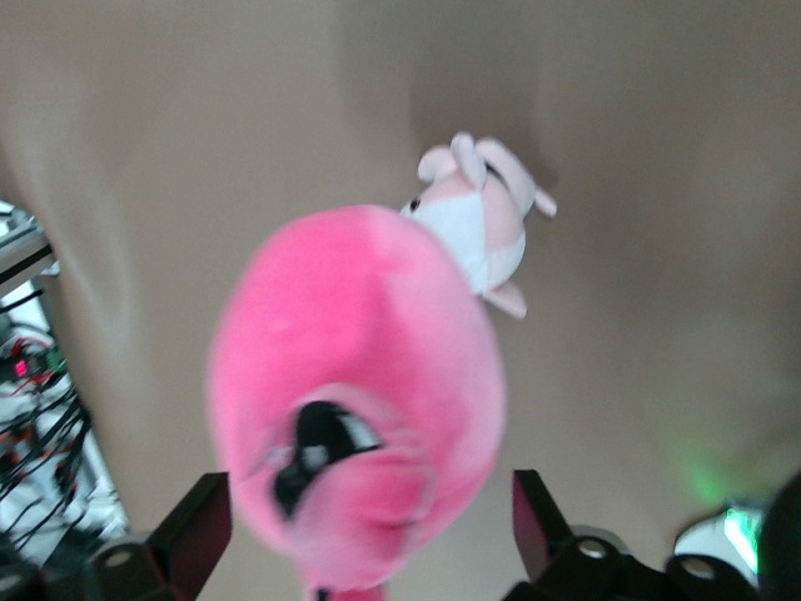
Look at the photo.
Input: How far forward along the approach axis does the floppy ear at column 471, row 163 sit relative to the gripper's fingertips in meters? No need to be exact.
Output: 0.23 meters.
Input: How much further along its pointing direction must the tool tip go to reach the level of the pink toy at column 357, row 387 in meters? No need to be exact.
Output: 0.02 meters.
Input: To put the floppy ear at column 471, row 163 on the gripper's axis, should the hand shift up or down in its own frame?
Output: Up.
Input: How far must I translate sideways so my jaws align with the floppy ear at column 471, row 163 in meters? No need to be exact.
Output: Right by 0.07 meters.
